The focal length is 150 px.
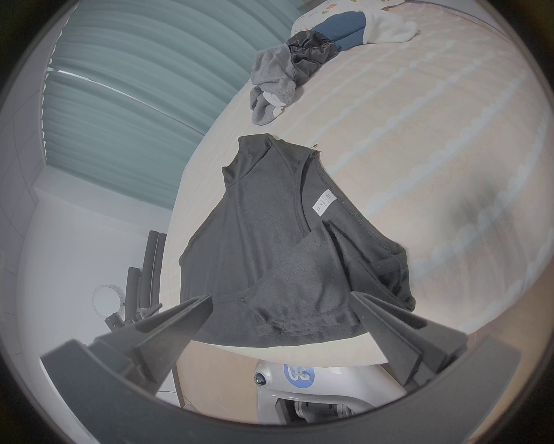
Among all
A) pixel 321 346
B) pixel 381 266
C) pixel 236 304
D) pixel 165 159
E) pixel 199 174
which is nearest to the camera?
pixel 381 266

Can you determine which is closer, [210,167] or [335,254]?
[335,254]

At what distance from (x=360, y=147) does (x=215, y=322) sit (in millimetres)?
408

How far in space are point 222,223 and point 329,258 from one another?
0.932 ft

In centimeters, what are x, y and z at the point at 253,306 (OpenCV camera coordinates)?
(-3.3, 11.7, 19.2)

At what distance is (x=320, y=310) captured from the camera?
134mm

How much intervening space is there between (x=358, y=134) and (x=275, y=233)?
0.187 metres

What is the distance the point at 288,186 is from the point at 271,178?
5.2 cm

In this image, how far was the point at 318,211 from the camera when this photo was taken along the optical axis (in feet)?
0.614

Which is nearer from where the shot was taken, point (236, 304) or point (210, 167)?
point (236, 304)

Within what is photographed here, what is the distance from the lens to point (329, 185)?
18.5 cm

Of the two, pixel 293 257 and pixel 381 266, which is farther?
pixel 293 257

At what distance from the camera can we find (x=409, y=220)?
0.375ft

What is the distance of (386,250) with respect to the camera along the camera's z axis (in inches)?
4.65

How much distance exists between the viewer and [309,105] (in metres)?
0.262

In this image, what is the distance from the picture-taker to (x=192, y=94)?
3.458ft

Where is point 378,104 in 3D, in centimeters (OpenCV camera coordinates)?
(14.9, -17.3, 15.8)

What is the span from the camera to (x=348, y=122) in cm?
18.8

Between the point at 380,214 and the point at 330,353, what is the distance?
0.525ft

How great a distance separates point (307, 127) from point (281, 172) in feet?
0.326

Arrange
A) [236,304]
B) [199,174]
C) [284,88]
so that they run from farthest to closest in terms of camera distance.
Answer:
1. [199,174]
2. [284,88]
3. [236,304]

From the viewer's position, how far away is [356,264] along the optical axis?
0.125 meters

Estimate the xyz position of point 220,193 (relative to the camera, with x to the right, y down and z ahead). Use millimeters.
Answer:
(-167, -86, 427)
